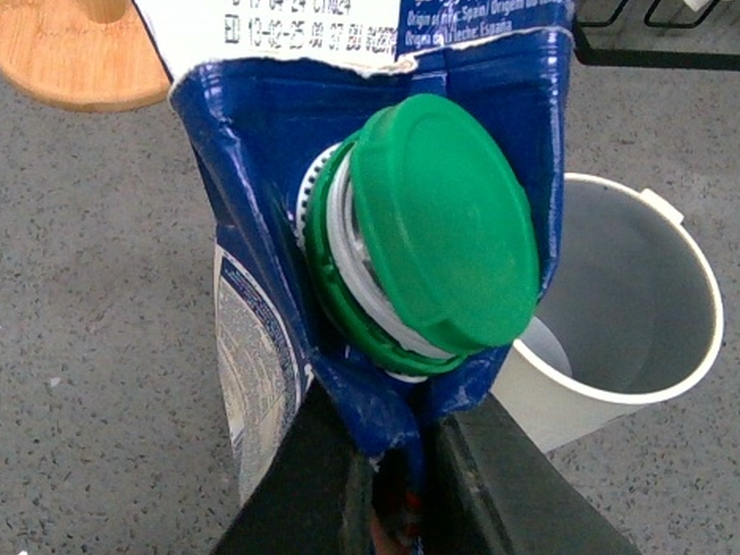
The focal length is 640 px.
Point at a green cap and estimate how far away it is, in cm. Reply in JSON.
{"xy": [439, 197], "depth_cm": 6.7}
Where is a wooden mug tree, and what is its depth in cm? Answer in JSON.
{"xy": [65, 37], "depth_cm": 34.5}
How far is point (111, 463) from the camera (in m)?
0.239
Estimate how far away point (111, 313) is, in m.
0.273
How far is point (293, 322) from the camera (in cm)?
7.3
